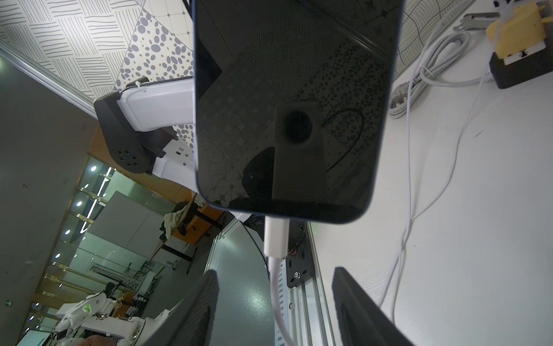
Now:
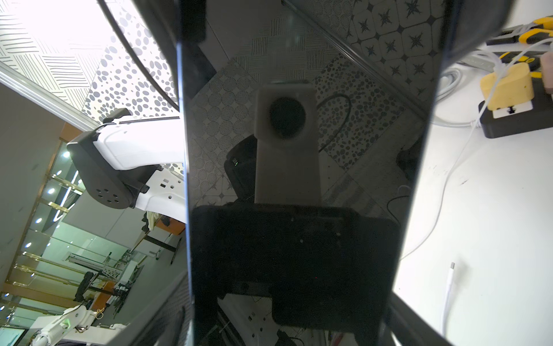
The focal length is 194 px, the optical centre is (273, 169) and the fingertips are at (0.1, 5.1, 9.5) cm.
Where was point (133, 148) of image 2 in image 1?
[151, 107]
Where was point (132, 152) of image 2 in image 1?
[150, 111]
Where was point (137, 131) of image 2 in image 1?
[156, 90]
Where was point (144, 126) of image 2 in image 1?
[162, 86]
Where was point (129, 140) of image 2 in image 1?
[148, 99]
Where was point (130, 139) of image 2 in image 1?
[149, 98]
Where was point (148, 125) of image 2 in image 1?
[166, 85]
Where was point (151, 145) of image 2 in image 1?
[167, 103]
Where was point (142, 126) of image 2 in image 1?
[160, 87]
